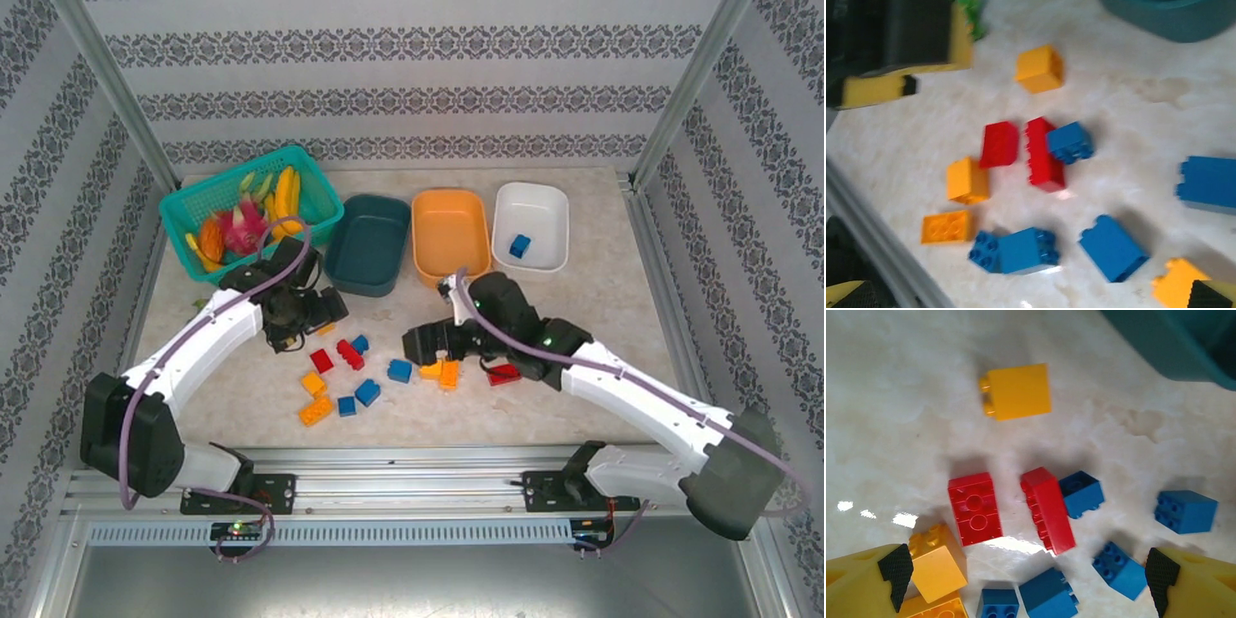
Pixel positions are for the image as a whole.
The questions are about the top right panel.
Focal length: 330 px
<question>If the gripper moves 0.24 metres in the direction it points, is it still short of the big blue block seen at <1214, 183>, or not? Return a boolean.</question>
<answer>False</answer>
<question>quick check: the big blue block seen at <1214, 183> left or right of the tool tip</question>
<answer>right</answer>
